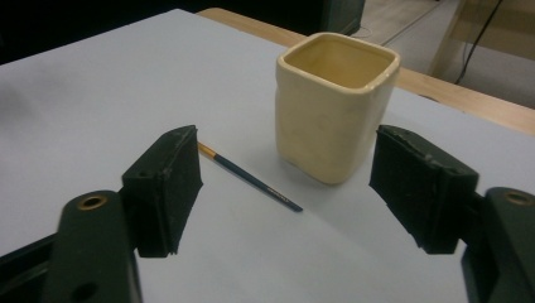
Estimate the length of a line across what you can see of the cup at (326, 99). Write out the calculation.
Real size ≈ 13.1 cm
Opposite edges: (303, 170), (347, 37)
Size in the image = sqrt((347 - 303)^2 + (170 - 37)^2) = 140 px
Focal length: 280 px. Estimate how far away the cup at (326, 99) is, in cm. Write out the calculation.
Depth = focal length * real size / size in the image = 280 * 13.1 / 140 = 26.2 cm
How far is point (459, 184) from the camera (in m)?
0.070
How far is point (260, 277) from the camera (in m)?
0.211
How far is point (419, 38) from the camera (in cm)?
211.4
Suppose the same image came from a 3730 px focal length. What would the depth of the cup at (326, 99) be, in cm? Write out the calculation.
Depth = focal length * real size / size in the image = 3730 * 13.1 / 140 = 349.0 cm
